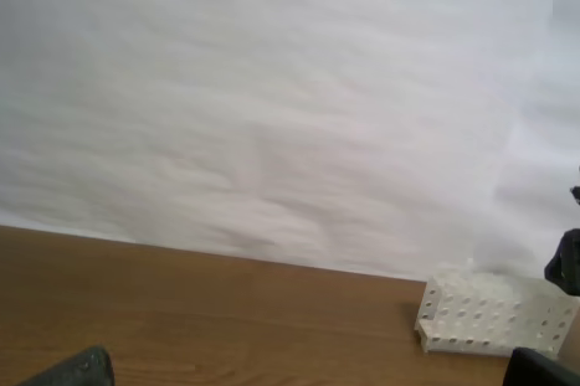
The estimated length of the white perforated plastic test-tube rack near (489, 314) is 189 mm.
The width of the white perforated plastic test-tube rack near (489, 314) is 103 mm.
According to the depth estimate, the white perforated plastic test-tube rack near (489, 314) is 496 mm from the camera.
